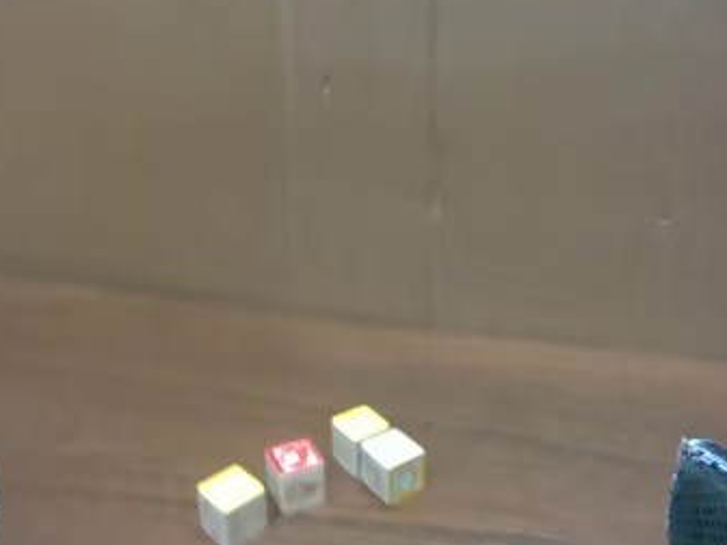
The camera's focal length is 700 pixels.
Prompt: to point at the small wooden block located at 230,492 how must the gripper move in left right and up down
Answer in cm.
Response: left 5.9, down 24.8

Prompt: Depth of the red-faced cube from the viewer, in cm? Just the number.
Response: 44.2

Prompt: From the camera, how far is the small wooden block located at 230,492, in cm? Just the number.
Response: 41.4

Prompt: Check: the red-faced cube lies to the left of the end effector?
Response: Yep

